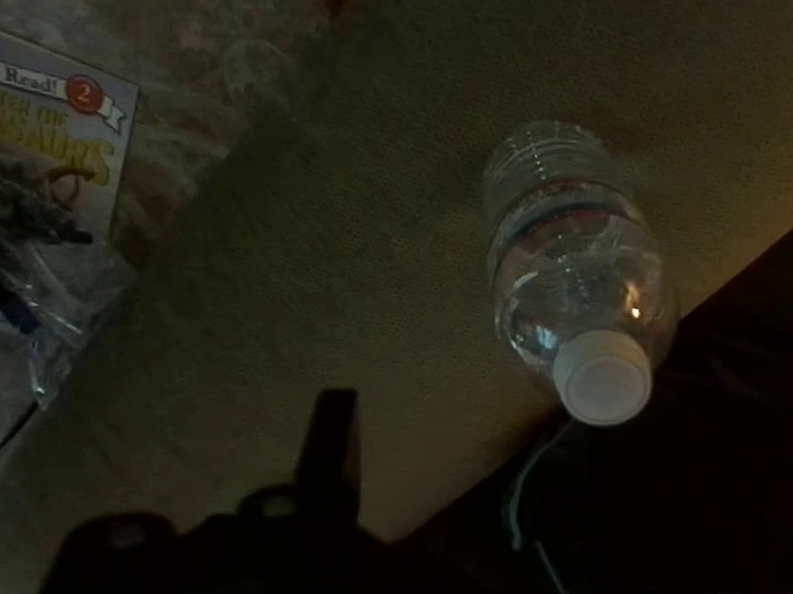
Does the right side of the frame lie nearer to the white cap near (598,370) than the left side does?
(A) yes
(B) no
(A) yes
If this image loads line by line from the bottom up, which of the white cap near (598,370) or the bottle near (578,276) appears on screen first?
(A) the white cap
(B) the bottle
(A) the white cap
